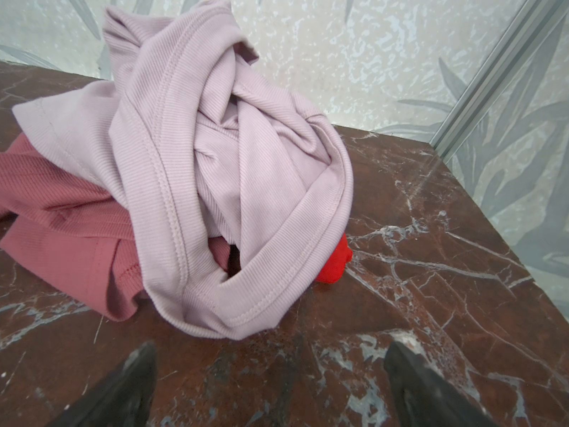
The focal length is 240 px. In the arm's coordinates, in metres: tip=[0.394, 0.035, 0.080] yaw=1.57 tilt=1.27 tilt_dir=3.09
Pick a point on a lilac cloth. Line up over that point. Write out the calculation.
Lilac cloth: at (212, 166)
Where the gripper would land: (246, 396)
Gap right in the picture ≈ -0.034 m
Gap up in the picture ≈ 0.083 m
Picture right, in the arm's axes = (cos(yaw), sin(yaw)) = (cos(1.57), sin(1.57)) = (0.001, 1.000)
Picture up, in the arm's axes = (-sin(yaw), cos(yaw)) = (-1.000, 0.001)
Move = gap right * picture right + gap up * picture up = -0.034 * (0.001, 1.000) + 0.083 * (-1.000, 0.001) = (-0.083, -0.034) m
Goal = tip + move = (0.394, 0.035) + (-0.083, -0.034) = (0.311, 0.001) m
Length of the move = sqrt((-0.083)^2 + (-0.034)^2) = 0.090 m
Lined up before the move (within 0.02 m)? 0.090 >= 0.02, so no
